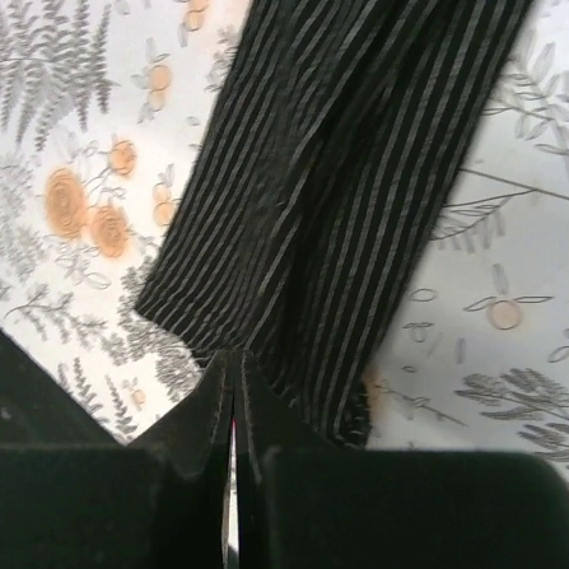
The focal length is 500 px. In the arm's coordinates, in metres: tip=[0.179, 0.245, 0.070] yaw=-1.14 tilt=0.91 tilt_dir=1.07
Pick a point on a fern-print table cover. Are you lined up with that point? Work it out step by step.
Fern-print table cover: pixel (19, 125)
Spot straight below the gripper: (316, 329)
Offset right in the picture ~ -0.207 m
Offset up in the picture ~ 0.093 m
Picture right, in the arm's axes = (cos(yaw), sin(yaw)) = (cos(-1.14), sin(-1.14)) = (0.418, -0.909)
Picture up, in the arm's axes = (-sin(yaw), cos(yaw)) = (0.909, 0.418)
Move = offset right * picture right + offset up * picture up = -0.207 * (0.418, -0.909) + 0.093 * (0.909, 0.418) = (-0.002, 0.227) m
Target = tip + move = (0.179, 0.245) + (-0.002, 0.227) = (0.177, 0.472) m
Length of the move = sqrt((-0.002)**2 + 0.227**2) = 0.227 m
Lined up (within 0.02 m)? 0.227 >= 0.02, so no
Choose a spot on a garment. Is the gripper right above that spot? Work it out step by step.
Garment: pixel (345, 116)
Spot straight below the gripper: (316, 329)
Offset right in the picture ~ 0.010 m
Offset up in the picture ~ 0.075 m
Picture right, in the arm's axes = (cos(yaw), sin(yaw)) = (cos(-1.14), sin(-1.14)) = (0.418, -0.909)
Picture up, in the arm's axes = (-sin(yaw), cos(yaw)) = (0.909, 0.418)
Move = offset right * picture right + offset up * picture up = 0.010 * (0.418, -0.909) + 0.075 * (0.909, 0.418) = (0.072, 0.022) m
Target = tip + move = (0.179, 0.245) + (0.072, 0.022) = (0.251, 0.267) m
Length of the move = sqrt(0.072**2 + 0.022**2) = 0.075 m
Lined up (within 0.02 m)? 0.075 >= 0.02, so no
